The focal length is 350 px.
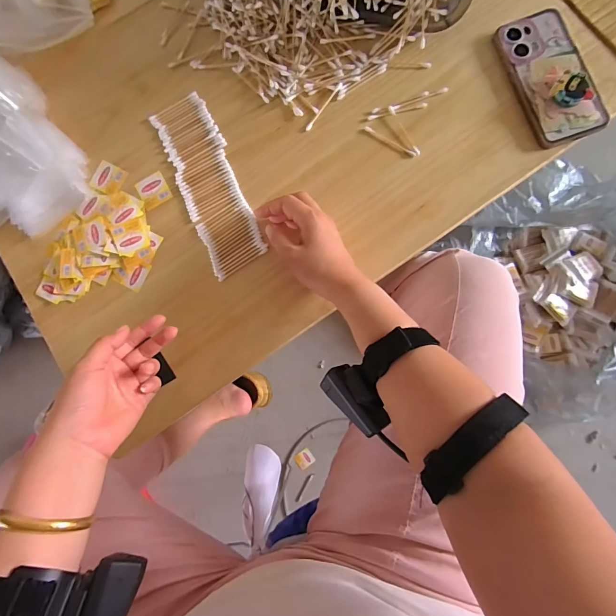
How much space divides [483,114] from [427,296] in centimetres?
23.8

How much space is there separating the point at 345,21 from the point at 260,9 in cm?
10.8

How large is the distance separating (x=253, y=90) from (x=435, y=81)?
233 mm

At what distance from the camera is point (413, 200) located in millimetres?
428

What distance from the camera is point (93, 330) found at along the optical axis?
45.1 centimetres

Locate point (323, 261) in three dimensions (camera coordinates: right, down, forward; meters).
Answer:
(0.016, -0.046, 0.348)

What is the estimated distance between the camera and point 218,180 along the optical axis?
45.0 cm

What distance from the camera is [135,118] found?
1.554 ft

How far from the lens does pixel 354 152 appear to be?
17.45 inches

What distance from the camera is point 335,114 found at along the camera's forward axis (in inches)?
17.66

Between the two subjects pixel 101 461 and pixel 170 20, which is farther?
pixel 170 20

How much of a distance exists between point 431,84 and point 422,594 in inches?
21.34

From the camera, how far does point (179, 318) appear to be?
0.442m

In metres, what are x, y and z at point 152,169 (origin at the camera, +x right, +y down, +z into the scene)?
(-0.207, -0.184, 0.467)

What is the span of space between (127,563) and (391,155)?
1.584 feet

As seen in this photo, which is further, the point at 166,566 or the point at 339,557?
the point at 166,566

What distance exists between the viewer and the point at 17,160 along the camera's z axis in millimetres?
431

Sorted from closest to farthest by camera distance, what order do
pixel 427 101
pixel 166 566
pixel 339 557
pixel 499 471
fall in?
pixel 499 471
pixel 339 557
pixel 166 566
pixel 427 101

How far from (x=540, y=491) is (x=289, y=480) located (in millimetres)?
775

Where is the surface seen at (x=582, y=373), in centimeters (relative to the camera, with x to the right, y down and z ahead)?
(57.3, 13.6, 74.4)

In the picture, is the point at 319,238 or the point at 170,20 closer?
the point at 319,238

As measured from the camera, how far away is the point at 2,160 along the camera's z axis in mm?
429

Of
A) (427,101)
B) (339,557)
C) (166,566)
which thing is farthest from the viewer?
(427,101)
